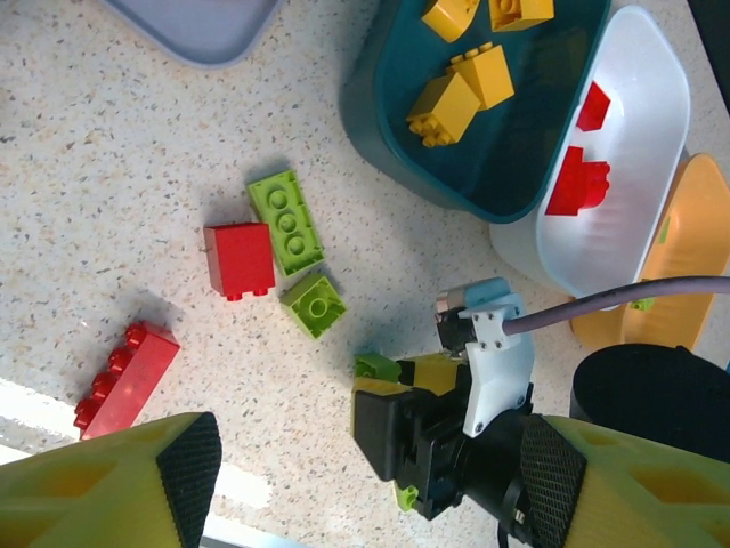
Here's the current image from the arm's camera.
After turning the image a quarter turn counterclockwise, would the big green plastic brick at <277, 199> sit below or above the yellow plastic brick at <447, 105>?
below

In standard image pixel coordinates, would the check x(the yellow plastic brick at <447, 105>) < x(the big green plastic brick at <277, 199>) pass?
no

